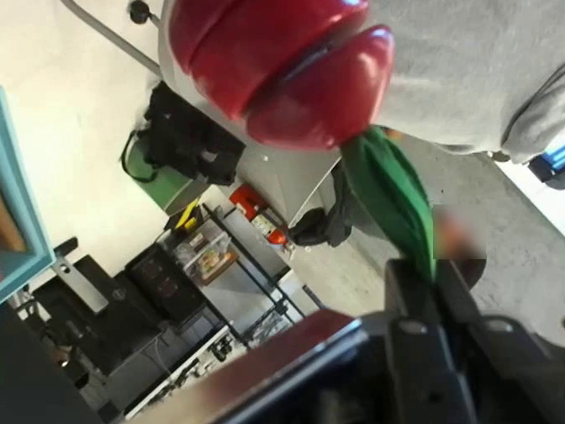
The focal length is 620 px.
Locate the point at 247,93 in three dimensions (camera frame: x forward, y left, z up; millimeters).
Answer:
(156, 8, 29)

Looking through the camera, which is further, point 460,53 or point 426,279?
point 460,53

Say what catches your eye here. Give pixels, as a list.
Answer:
- red radish [270,25]

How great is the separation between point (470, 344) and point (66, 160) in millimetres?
2259

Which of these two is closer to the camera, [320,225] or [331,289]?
[320,225]

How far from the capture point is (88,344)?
2888 millimetres

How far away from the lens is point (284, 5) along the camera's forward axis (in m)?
0.148

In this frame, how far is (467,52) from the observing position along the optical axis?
38.01 inches

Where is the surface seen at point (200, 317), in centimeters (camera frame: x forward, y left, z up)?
(426.5, 55.9, -72.8)

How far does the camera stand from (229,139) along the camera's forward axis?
2300 mm

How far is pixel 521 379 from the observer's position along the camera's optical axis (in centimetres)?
9.9

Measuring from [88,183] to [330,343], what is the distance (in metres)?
2.555

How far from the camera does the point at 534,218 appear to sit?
7.768 ft

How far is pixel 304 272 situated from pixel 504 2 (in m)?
1.948

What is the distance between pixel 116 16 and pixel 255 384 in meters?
1.788

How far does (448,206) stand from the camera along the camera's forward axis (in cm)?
228.5

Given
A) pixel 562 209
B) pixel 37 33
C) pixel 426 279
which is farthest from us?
pixel 562 209

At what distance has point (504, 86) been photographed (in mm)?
994
